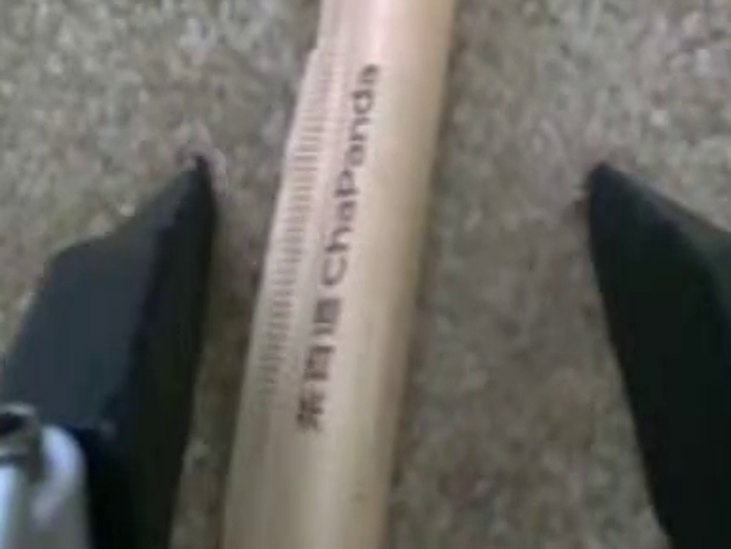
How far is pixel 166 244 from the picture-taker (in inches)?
4.35

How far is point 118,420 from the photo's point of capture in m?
0.085

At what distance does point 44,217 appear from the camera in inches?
5.49

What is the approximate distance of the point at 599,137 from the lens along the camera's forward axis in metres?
0.138

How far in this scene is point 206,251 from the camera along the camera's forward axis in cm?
13.5

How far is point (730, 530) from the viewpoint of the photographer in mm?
95

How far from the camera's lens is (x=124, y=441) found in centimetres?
8.5

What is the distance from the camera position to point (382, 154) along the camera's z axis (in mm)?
126

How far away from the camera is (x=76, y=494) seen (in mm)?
81
